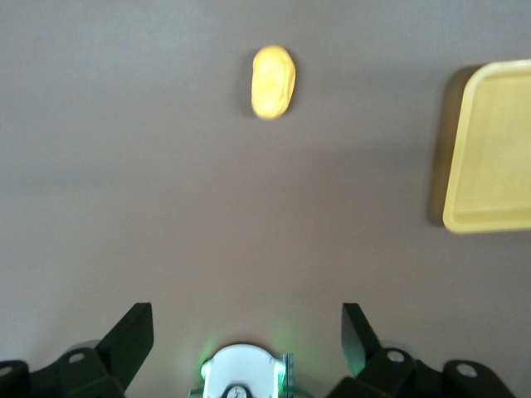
Along whichever side is longest, how long is the potato near (273, 81)?
1) 0.046 m
2) 0.096 m
3) 0.199 m
2
Before I pick it up, is the potato near (273, 81) wider than 0.028 m?
1) No
2) Yes
2
Can you tell me whether the potato near (273, 81) or the tray near (489, 149) is closer to the camera?
1) the tray
2) the potato
2
